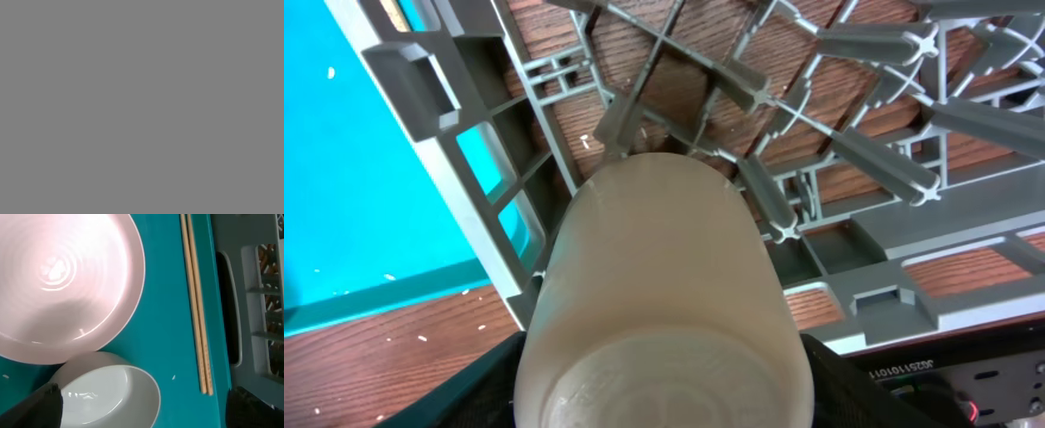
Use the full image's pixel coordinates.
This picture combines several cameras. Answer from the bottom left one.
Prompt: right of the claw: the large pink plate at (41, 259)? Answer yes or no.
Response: no

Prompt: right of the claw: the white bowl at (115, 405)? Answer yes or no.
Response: no

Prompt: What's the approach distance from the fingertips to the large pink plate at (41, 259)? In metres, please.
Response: approx. 0.187 m

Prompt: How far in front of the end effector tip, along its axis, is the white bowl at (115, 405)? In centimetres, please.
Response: approx. 15.4 cm

